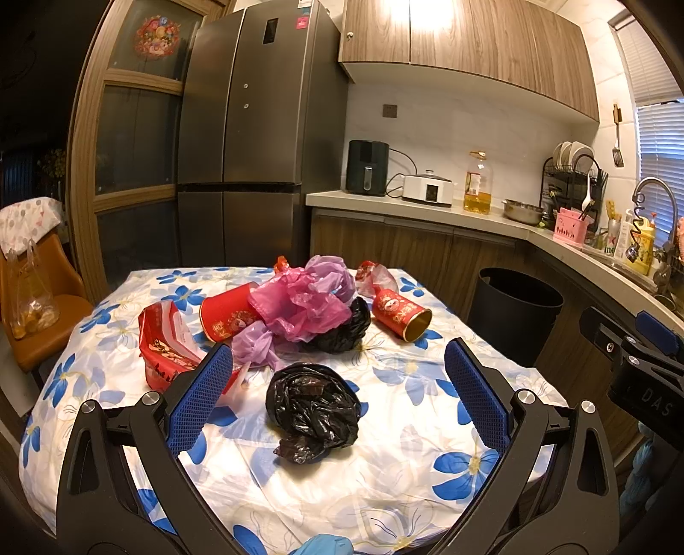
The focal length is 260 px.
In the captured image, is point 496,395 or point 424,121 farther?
point 424,121

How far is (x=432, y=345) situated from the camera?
0.39 meters

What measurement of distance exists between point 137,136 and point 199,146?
1.198ft

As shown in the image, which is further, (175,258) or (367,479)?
(175,258)

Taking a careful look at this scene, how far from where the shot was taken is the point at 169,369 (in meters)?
0.19

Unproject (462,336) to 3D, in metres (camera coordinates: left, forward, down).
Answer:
(-0.222, 0.421, 0.117)

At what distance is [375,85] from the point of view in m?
1.31

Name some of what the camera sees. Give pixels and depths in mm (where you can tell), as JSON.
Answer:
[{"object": "red can", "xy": [400, 314], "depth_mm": 375}, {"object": "red cup", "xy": [227, 314], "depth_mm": 315}, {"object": "blue-flowered cloth", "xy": [411, 478], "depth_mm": 187}, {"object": "tall fridge", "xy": [257, 141], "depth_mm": 930}, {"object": "orange chair", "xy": [70, 322]}, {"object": "crumpled black bag", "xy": [314, 410], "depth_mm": 209}]

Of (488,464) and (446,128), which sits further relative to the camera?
(446,128)

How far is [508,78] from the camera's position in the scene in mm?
811

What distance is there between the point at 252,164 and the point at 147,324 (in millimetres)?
914

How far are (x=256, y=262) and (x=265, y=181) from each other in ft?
1.18

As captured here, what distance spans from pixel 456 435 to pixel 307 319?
0.758ft

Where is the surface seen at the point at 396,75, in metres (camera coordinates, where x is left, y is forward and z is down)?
(-0.319, 1.115, -1.088)

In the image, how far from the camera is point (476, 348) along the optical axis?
387 mm

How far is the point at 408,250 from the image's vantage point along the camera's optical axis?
41.60 inches

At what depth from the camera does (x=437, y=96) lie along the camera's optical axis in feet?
4.06

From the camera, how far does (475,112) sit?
1.21m
